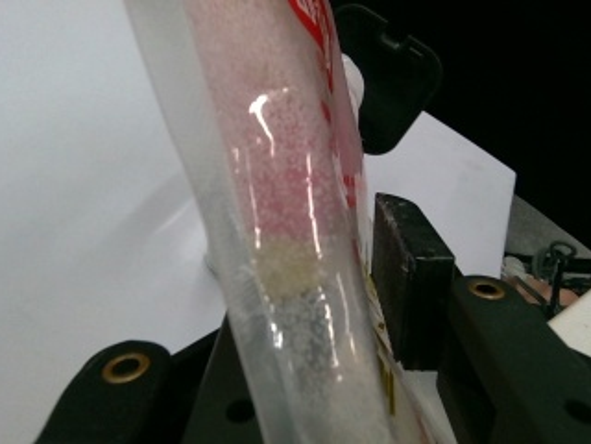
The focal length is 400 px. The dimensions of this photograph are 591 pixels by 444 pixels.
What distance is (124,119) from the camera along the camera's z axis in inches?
12.60

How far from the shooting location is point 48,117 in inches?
11.70

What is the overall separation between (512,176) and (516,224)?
1.15m

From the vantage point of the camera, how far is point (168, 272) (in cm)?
26.4

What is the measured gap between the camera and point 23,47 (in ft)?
1.06

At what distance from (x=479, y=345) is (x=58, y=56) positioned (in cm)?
38.1

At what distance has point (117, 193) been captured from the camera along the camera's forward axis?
0.928 ft

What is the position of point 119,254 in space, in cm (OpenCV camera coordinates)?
(-11.3, 2.1, 26.0)

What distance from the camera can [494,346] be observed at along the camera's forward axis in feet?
0.20

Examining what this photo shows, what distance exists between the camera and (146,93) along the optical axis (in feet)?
1.12

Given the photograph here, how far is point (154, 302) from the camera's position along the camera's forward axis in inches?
9.87

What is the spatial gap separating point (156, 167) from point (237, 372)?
10.71 inches

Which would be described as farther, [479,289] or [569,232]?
[569,232]

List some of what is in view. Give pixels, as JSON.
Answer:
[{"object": "bag", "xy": [289, 211]}]

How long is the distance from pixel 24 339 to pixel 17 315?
0.048 feet

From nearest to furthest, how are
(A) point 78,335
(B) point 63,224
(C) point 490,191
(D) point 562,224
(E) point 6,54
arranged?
(A) point 78,335 → (B) point 63,224 → (E) point 6,54 → (C) point 490,191 → (D) point 562,224

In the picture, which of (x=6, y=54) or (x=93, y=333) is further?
(x=6, y=54)

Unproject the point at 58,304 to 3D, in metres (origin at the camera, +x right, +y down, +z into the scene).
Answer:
(-0.136, 0.047, 0.232)
